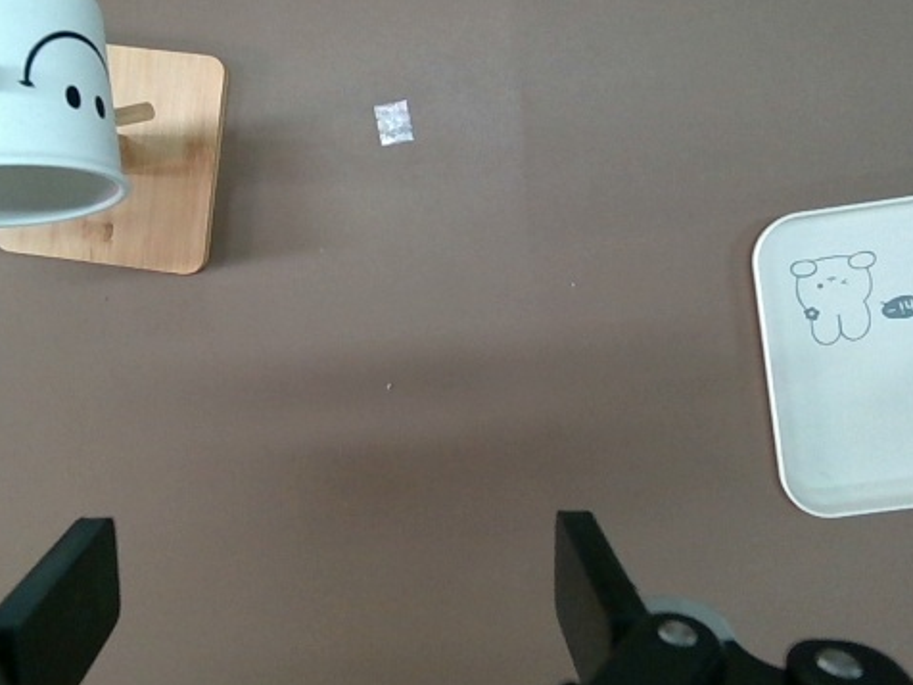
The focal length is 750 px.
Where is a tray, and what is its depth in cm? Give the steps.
Location: (873, 290)
Endpoints: (870, 204), (908, 507)
Span in the image = √((908 - 870)² + (507 - 204)²) = 305 px
Real span ≈ 21.9 cm
Depth = focal length × real span / span in the image = 750 × 21.9 / 305 = 53.9 cm
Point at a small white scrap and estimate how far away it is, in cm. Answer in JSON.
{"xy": [392, 116], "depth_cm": 54.3}
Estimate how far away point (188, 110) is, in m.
0.547
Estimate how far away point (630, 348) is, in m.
0.539
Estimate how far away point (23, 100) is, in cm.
26.7
